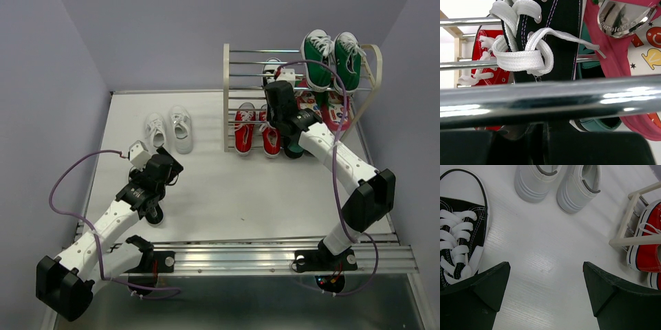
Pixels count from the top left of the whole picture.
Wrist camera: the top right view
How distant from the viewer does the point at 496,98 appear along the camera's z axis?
68 mm

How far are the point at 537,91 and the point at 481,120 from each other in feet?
0.081

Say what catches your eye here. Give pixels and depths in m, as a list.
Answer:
- black sneaker (556,38): 0.131 m
- metal rod (591,96): 0.071 m

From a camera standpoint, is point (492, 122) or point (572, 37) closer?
point (492, 122)

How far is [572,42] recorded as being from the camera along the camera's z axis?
13.8 centimetres

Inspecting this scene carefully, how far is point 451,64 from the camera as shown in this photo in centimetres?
18.5

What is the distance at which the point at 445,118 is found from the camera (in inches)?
2.55

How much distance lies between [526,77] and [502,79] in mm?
157

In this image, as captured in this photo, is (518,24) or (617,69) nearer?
(518,24)

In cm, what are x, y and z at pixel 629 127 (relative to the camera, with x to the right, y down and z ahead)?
(7.9, 4.6, 17.3)

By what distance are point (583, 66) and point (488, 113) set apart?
0.782 feet

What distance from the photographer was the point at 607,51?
17.7 cm

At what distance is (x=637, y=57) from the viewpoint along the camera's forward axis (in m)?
0.167

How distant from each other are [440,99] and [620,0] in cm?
15.9

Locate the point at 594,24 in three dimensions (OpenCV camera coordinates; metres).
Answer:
(0.049, -0.065, 0.187)

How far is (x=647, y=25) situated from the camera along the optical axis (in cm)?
18.0

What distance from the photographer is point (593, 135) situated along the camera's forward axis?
0.034 m

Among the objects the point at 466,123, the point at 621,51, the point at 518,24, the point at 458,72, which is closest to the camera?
the point at 466,123
